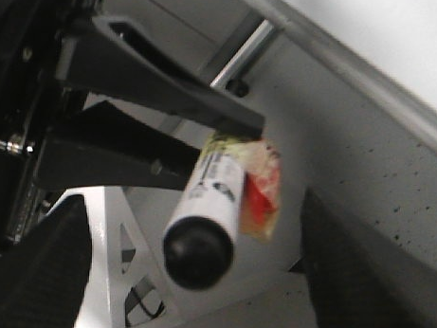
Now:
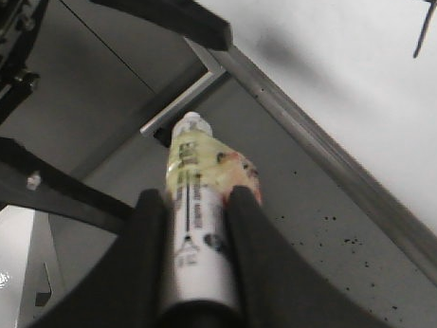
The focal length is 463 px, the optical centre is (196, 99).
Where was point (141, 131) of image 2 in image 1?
[212, 85]
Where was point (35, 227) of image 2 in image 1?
[107, 191]
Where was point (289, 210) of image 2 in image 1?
[376, 143]
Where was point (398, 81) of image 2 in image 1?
out of view
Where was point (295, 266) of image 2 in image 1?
on the gripper
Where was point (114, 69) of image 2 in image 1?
[174, 28]
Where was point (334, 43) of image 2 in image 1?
out of view
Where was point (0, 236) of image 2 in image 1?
hidden
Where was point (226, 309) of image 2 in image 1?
on the gripper
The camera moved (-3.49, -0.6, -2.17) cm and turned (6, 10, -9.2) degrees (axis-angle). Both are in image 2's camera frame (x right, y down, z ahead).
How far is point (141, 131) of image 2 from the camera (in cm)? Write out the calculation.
Match in image 1: (212, 85)
Lens distortion: small
With the camera's turn undone = (212, 85) rotated by (-6, -10, 9.2) degrees = (129, 130)
Parallax in x = 129 − 141 = -12 px
Pixels from centre = 129 − 196 = -67 px
Depth = (focal length × move right − pixels from centre × move ahead) ÷ parallax = (463 × (-3.49) − (-67) × (-2.17)) ÷ (-12) = (-1615.87 − 145.39) ÷ (-12) = -1761.26 ÷ (-12) = 146.8 cm
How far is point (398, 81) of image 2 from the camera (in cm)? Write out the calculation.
Match in image 1: out of view, so can't triangulate
Estimated depth ≈ 22.6 cm
